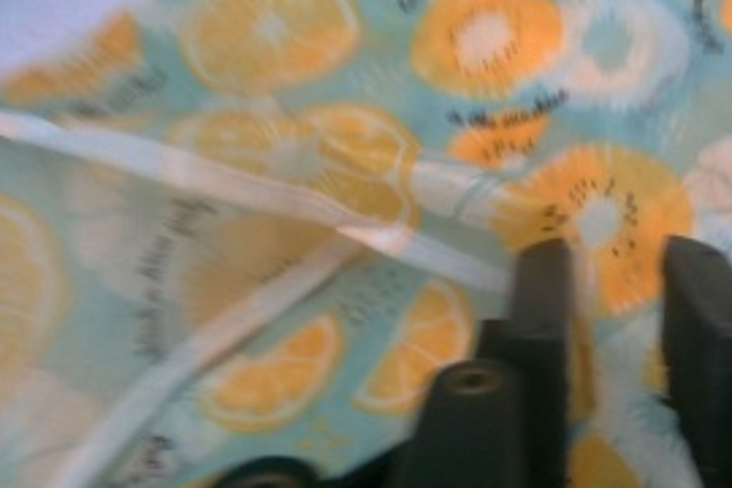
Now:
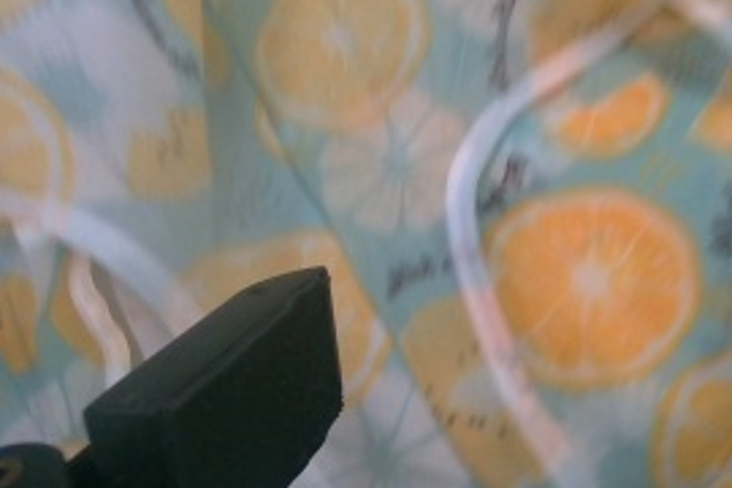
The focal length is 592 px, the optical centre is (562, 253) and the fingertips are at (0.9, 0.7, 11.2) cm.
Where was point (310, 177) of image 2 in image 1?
out of view
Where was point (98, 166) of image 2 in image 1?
out of view
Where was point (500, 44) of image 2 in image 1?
[150, 309]
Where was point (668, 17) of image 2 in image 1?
[364, 254]
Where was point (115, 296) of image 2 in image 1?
out of view
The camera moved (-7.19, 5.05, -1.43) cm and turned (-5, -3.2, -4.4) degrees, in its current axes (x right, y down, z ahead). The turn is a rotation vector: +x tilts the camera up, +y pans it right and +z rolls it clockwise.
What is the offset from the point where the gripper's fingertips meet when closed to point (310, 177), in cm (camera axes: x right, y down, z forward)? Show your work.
In image 1: out of view, so can't triangulate
Depth ≈ 16.3 cm
Right of the camera = (x - centre x) × depth / focal length = (310 - 562) × 16.3 / 592 = -6.9 cm
Down from the camera = (y - centre y) × depth / focal length = (177 - 253) × 16.3 / 592 = -2.1 cm
Offset = (right, down, depth) - fingertips = (-6.9, -2.1, 16.3) - (0.9, 0.7, 11.2) = (-7.8, -2.8, 5.1) cm
Is that point where the fingertips would close? no
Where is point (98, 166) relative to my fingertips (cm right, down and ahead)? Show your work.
In image 1: out of view, so can't triangulate
Depth ≈ 17.5 cm
Right of the camera ≈ -13.9 cm
Down from the camera ≈ -2.6 cm
Offset = (right, down, depth) - fingertips = (-13.9, -2.6, 17.5) - (0.9, 0.7, 11.2) = (-14.8, -3.3, 6.3) cm
Is that point where the fingertips would close? no
